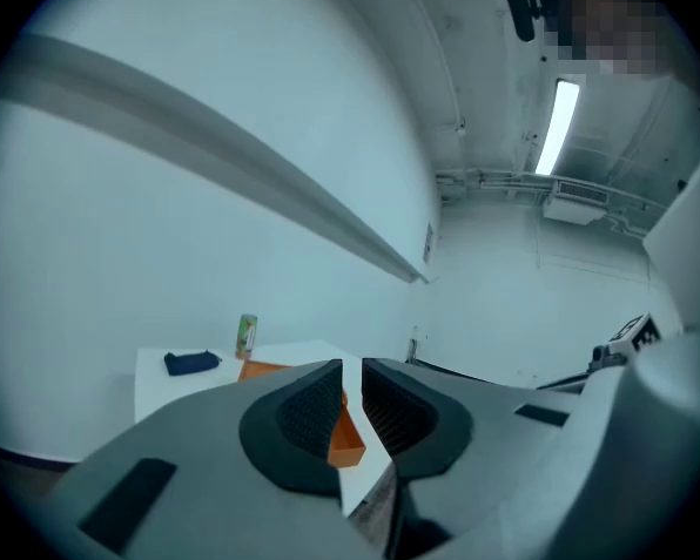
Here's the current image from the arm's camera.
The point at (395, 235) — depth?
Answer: 1.419 m
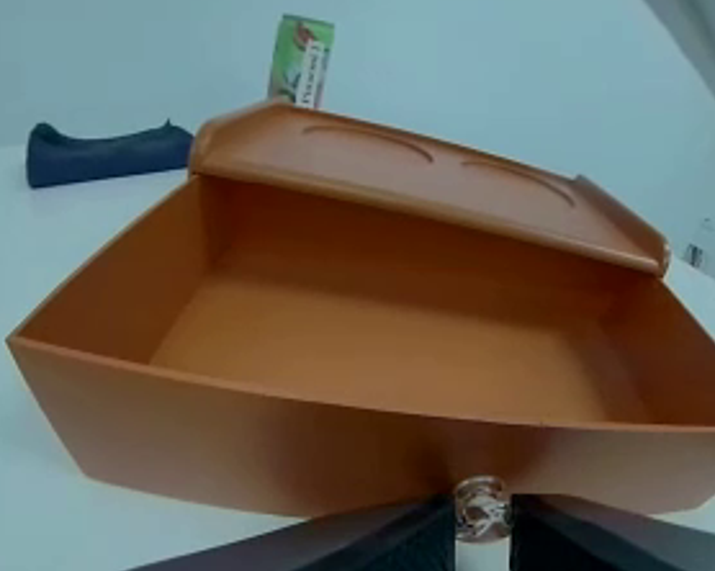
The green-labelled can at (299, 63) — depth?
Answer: 0.373 m
